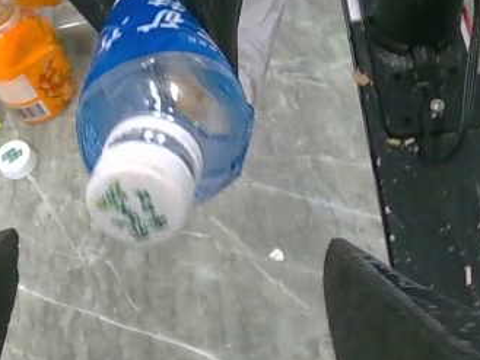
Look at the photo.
Would the white cap at [15, 161] be too wide for fingers opened to 1 cm?
yes
Left or right: in which direction does the white cap at [15, 161] need to move to be horizontally centred, with the camera kept still?
right
